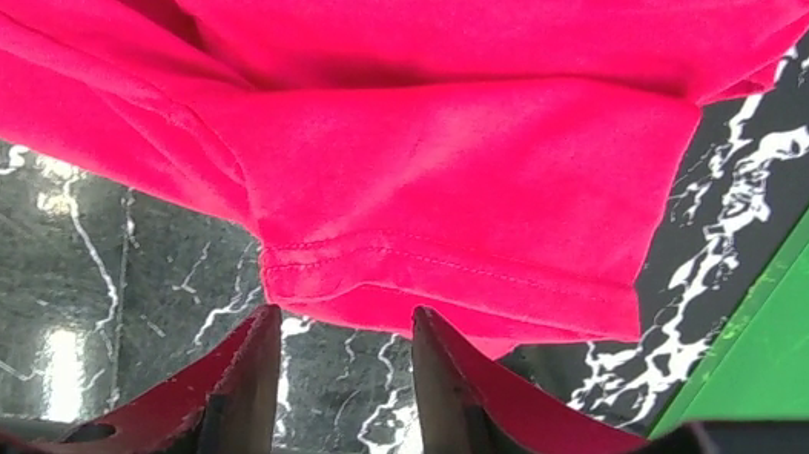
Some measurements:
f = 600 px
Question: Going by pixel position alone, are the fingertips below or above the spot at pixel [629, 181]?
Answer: below

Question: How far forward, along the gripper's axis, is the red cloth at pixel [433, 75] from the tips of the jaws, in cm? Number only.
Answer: 9.8

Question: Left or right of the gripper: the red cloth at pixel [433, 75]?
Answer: right

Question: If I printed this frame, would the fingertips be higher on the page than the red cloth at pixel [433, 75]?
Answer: no

